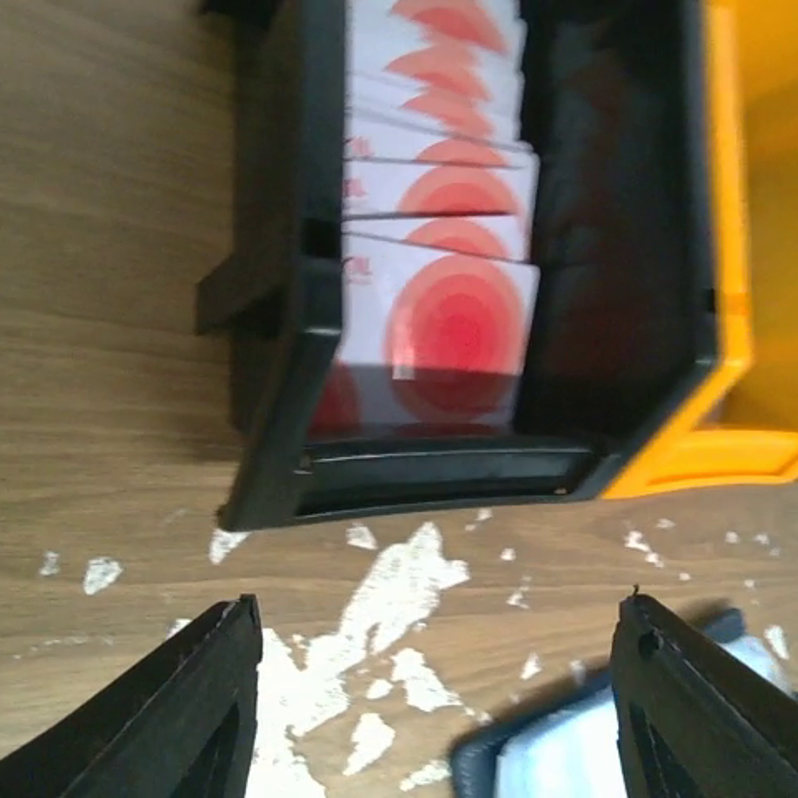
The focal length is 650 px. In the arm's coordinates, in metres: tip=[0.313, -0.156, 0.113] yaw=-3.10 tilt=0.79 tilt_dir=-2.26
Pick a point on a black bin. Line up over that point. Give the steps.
Black bin: pixel (622, 344)
Going straight down, the gripper lands at: (231, 566)
Offset right in the picture ~ 0.099 m
Offset up in the picture ~ 0.062 m
Picture right, in the arm's axes = (cos(yaw), sin(yaw)) = (cos(-3.10), sin(-3.10)) = (-0.999, -0.042)
Picture up, in the arm's axes = (-sin(yaw), cos(yaw)) = (0.042, -0.999)
Move = offset right * picture right + offset up * picture up = 0.099 * (-0.999, -0.042) + 0.062 * (0.042, -0.999) = (-0.096, -0.066) m
Goal = tip + move = (0.313, -0.156) + (-0.096, -0.066) = (0.217, -0.222) m
Length of the move = sqrt((-0.096)**2 + (-0.066)**2) = 0.116 m
Lined up before moving (within 0.02 m)? 0.116 >= 0.02, so no
